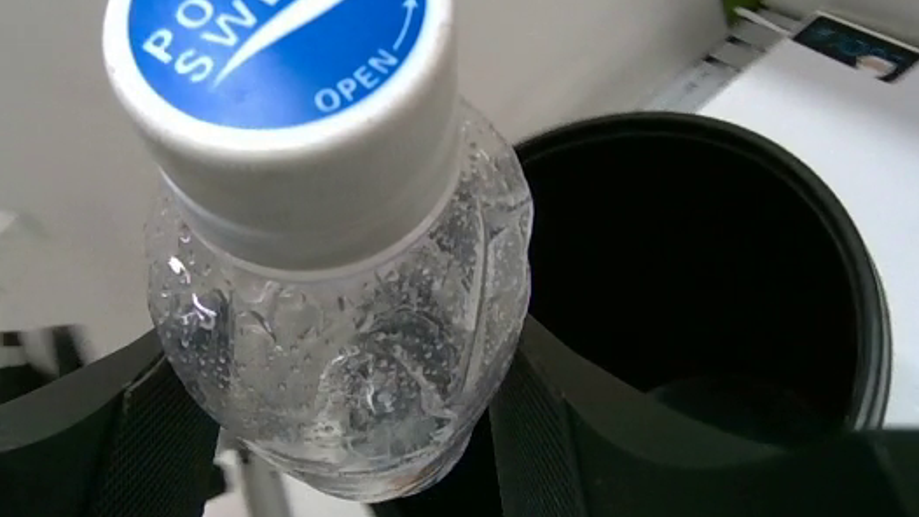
Along the camera's viewing axis, the bottle at pixel [339, 229] is 7.1 centimetres out.
